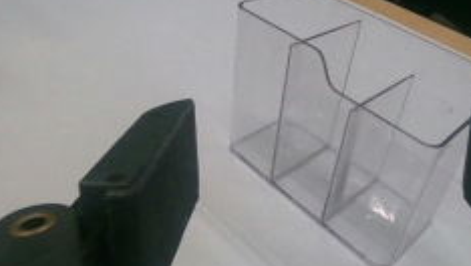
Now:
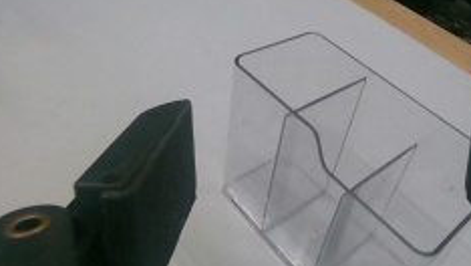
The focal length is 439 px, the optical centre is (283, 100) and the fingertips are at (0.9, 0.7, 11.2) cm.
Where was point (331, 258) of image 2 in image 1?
[339, 199]
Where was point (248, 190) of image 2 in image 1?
[255, 148]
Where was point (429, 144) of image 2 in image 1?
[426, 74]
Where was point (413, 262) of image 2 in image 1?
[424, 157]
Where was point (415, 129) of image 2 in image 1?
[411, 63]
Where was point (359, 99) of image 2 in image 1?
[357, 38]
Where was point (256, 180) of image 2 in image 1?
[262, 140]
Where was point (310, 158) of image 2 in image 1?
[317, 80]
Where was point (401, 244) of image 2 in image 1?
[412, 143]
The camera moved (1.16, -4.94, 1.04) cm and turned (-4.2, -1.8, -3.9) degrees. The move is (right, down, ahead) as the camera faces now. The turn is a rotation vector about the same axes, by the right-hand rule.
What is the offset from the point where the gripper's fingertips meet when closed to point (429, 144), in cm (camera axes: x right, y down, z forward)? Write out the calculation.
In image 1: (426, 74)
Lens distortion: small
With the camera's turn undone = (426, 74) rotated by (4.2, 1.8, 3.9) degrees = (445, 52)
Parallax in y = 52 − 144 = -92 px
Pixels from centre = 52 − 100 = -48 px
Depth = (focal length × move down − pixels from centre × move ahead) ÷ parallax = (439 × (-4.94) − (-48) × 1.04) ÷ (-92) = (-2168.66 − (-49.92)) ÷ (-92) = -2118.74 ÷ (-92) = 23.0 cm
Right of the camera = (x − centre x) × depth ÷ focal length = (429 − 283) × 23.0 ÷ 439 = 7.6 cm
Down from the camera = (y − centre y) × depth ÷ focal length = (144 − 100) × 23.0 ÷ 439 = 2.3 cm
From the fingertips = (right, down, depth) − fingertips = (7.6, 2.3, 23.0) − (0.9, 0.7, 11.2) = (6.7, 1.6, 11.8) cm
Between the fingers? no
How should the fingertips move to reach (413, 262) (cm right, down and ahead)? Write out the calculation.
In image 1: (424, 157)
Lens distortion: small
With the camera's turn undone = (424, 157) rotated by (4.2, 1.8, 3.9) degrees = (435, 135)
Parallax in y = 135 − 262 = -127 px
Pixels from centre = 135 − 100 = 35 px
Depth = (focal length × move down − pixels from centre × move ahead) ÷ parallax = (439 × (-4.94) − 35 × 1.04) ÷ (-127) = (-2168.66 − 36.4) ÷ (-127) = -2205.06 ÷ (-127) = 17.4 cm
Right of the camera = (x − centre x) × depth ÷ focal length = (413 − 283) × 17.4 ÷ 439 = 5.2 cm
Down from the camera = (y − centre y) × depth ÷ focal length = (262 − 100) × 17.4 ÷ 439 = 6.4 cm
From the fingertips = (right, down, depth) − fingertips = (5.2, 6.4, 17.4) − (0.9, 0.7, 11.2) = (4.3, 5.7, 6.2) cm
Between the fingers? no
